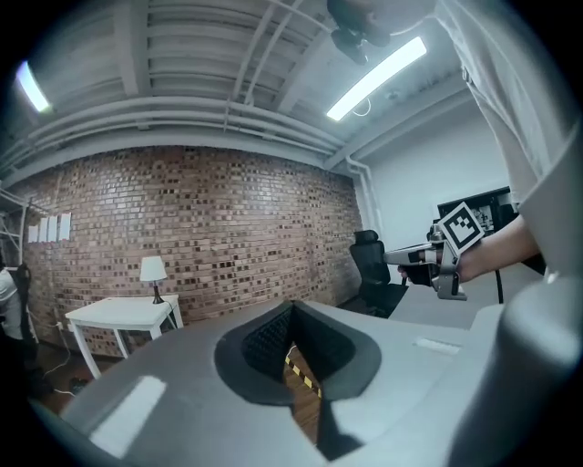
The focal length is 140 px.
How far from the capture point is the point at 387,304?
102.0 cm

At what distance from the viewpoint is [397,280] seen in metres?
1.934

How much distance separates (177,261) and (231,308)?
71.3 centimetres

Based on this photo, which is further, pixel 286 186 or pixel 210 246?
pixel 286 186

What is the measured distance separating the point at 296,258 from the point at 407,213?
6.226 ft

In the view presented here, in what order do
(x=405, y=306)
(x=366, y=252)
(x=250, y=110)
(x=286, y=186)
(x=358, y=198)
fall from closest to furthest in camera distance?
(x=405, y=306), (x=250, y=110), (x=366, y=252), (x=286, y=186), (x=358, y=198)

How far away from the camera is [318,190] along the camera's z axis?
2124 millimetres

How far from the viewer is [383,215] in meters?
2.151

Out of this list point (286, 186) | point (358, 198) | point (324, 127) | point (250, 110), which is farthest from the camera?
point (358, 198)

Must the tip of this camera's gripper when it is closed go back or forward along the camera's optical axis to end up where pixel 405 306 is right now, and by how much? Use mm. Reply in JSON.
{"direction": "forward", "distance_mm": 356}

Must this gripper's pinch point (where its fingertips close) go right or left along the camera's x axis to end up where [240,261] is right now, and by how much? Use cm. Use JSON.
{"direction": "left", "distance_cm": 55.0}

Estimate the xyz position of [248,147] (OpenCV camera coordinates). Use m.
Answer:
(-0.582, -1.130, 1.623)

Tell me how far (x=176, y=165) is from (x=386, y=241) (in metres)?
3.196

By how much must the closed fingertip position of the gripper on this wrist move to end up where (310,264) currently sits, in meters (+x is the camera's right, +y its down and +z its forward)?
(0.239, 0.381, 1.695)

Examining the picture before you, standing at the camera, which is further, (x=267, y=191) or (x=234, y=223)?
(x=267, y=191)

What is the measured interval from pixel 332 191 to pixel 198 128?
2216 millimetres

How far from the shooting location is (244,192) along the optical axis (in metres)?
1.515

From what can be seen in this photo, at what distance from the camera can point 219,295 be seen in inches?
47.21

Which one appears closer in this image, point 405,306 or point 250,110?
point 405,306

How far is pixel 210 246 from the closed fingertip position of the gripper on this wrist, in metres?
1.400

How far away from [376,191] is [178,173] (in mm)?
2955

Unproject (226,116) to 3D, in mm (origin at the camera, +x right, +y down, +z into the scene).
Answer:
(-705, -1246, 1137)

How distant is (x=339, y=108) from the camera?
110.1 cm

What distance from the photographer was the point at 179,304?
996 mm

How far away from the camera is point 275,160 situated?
1.814 meters

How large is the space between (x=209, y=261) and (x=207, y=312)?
0.513m

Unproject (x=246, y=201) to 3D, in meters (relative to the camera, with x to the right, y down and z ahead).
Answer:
(-0.520, -0.352, 1.511)
